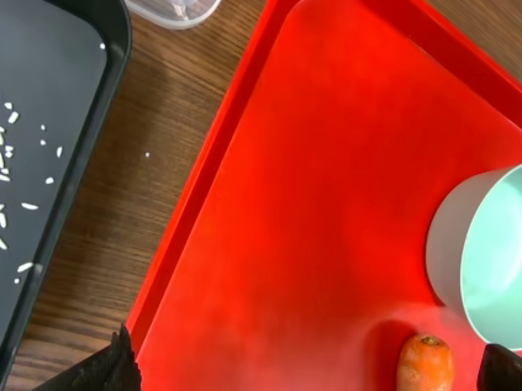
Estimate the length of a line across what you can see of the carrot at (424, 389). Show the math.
True span ≈ 3.2 cm
Edge pixels: (396, 389), (449, 389)
Apparent span = 449 − 396 = 53 px
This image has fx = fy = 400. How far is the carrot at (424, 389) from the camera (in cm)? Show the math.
Depth = focal length × true span / apparent span = 400 × 3.2 / 53 = 24.2 cm
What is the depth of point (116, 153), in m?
0.185
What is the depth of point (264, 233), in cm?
21.9
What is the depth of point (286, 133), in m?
0.216
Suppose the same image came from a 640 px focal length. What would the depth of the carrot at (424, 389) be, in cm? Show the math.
Depth = focal length × true span / apparent span = 640 × 3.2 / 53 = 38.6 cm
